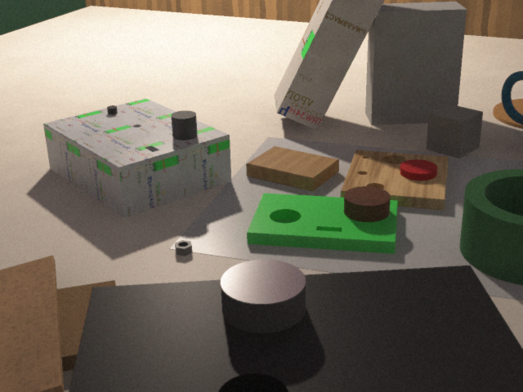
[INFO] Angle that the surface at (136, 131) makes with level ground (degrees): 2 deg
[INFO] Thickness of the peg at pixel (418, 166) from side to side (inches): 1.3 inches
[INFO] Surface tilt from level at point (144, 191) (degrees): 90 deg
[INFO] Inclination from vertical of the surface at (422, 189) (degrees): 90 deg
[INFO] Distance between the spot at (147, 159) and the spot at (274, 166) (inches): 5.1 inches
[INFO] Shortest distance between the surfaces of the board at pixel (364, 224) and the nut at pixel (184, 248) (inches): 1.8 inches
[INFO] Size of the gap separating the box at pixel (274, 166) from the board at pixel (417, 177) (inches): 0.4 inches
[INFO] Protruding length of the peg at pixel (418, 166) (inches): 0.3 inches
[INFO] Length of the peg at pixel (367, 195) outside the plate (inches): 0.6 inches
